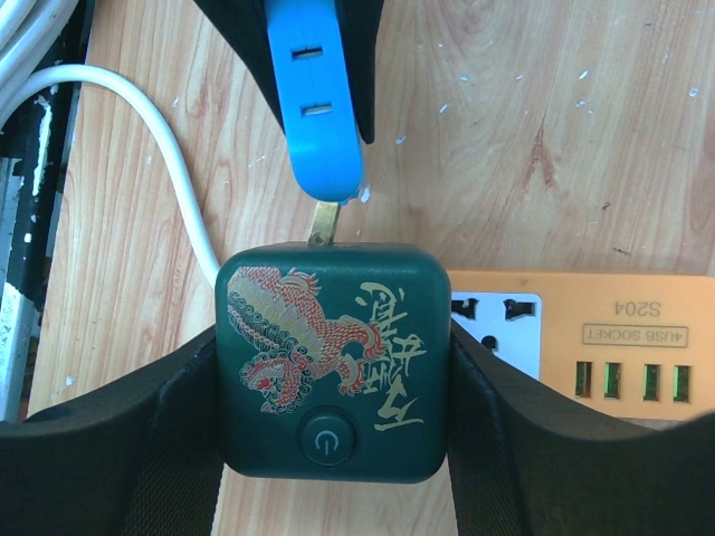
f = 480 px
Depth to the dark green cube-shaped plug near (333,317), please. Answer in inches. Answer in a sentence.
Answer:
In this image, the depth of the dark green cube-shaped plug near (333,317) is roughly 4.4 in.
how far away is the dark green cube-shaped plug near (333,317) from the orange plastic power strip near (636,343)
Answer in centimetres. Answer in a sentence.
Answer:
The estimated distance from the dark green cube-shaped plug near (333,317) to the orange plastic power strip near (636,343) is 11.0 cm.
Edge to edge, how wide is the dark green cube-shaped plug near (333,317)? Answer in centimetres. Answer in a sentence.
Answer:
In reality, the dark green cube-shaped plug near (333,317) is 5.4 cm wide.
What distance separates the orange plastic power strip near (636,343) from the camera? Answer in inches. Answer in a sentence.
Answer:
The camera is separated from the orange plastic power strip near (636,343) by 6.3 in.
